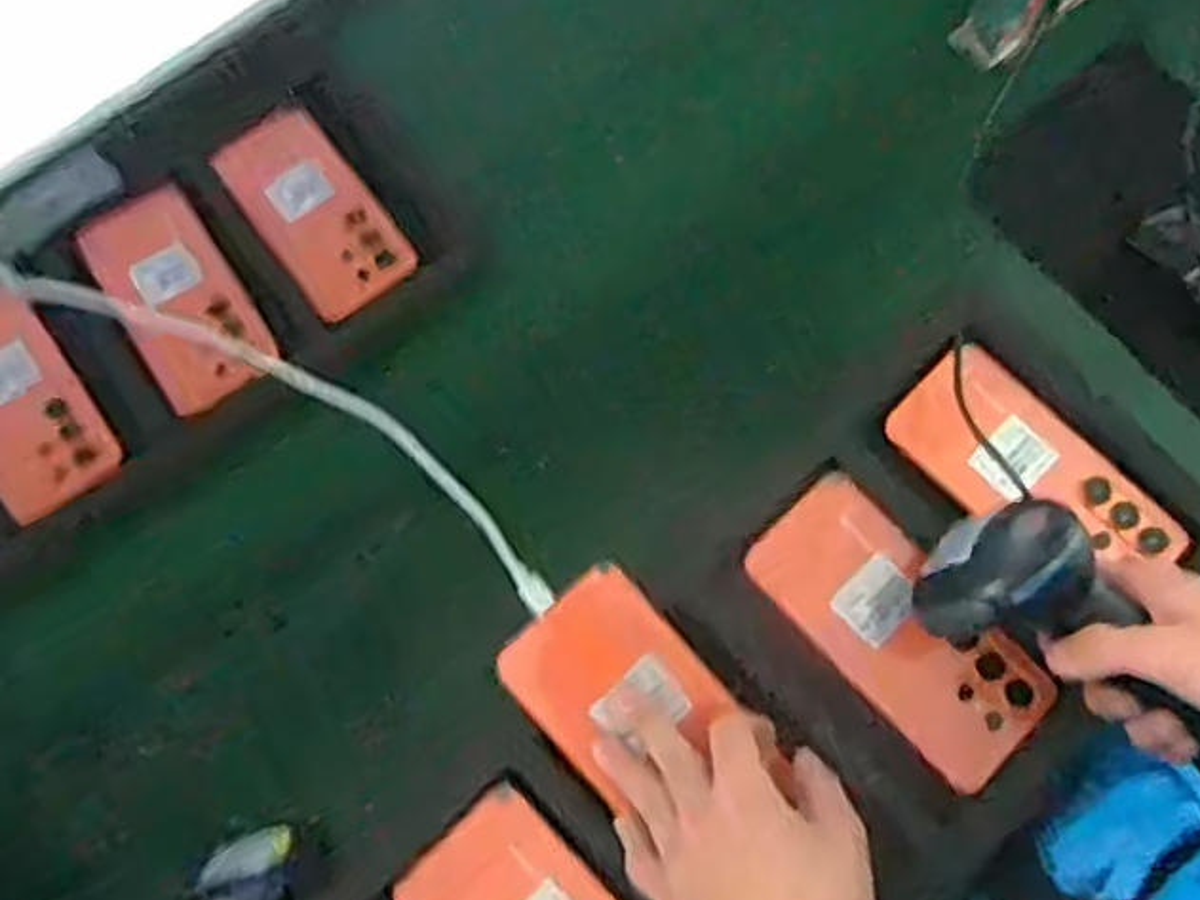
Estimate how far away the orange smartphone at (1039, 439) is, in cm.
65.3
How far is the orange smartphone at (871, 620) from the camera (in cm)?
61.4
